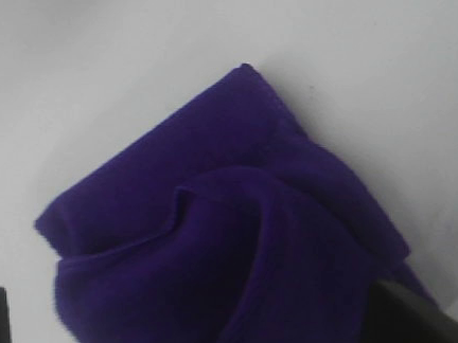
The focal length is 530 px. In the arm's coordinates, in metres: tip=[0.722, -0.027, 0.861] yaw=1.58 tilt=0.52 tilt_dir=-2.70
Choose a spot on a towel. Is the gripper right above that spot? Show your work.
Towel: at (225, 300)
Spot straight below the gripper: (227, 290)
Offset right in the image ~ -0.001 m
Offset up in the image ~ -0.003 m
Image right, in the arm's axes = (cos(yaw), sin(yaw)) = (cos(1.58), sin(1.58)) = (-0.009, 1.000)
Image up, in the arm's axes = (-sin(yaw), cos(yaw)) = (-1.000, -0.009)
Move = offset right * image right + offset up * image up = -0.001 * (-0.009, 1.000) + (-0.003) * (-1.000, -0.009) = (0.003, -0.001) m
New position = tip + move = (0.722, -0.027) + (0.003, -0.001) = (0.725, -0.028) m
Length of the move = sqrt(0.003**2 + (-0.001)**2) = 0.003 m
Lined up (within 0.02 m)? 0.003 < 0.02, so yes
